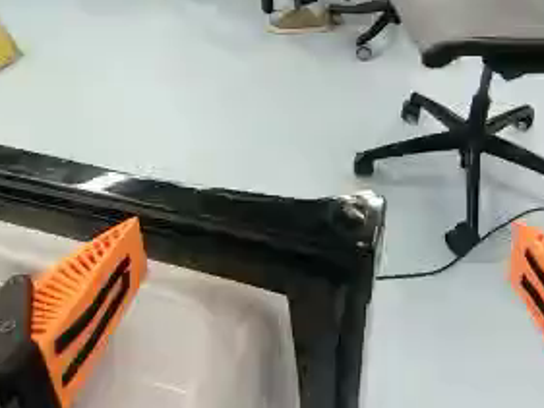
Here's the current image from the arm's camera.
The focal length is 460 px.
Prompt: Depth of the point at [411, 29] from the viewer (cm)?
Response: The point at [411, 29] sits about 90.2 centimeters away.

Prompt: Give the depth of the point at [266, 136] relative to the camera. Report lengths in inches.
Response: It's about 61.5 inches away.

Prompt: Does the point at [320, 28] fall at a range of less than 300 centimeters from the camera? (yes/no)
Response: Yes.

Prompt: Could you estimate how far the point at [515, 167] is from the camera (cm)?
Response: Looks like 134.1 centimeters.

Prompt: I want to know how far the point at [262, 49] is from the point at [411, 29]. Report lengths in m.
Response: About 1.203 meters, straight-line.

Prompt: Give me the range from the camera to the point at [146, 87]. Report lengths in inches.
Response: 73.0 inches from the camera.

